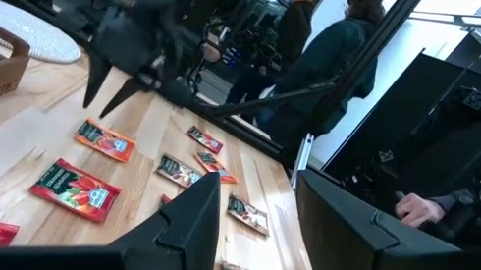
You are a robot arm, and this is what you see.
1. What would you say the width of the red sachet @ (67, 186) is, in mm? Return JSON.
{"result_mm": 75}
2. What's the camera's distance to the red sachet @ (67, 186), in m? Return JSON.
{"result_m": 0.326}
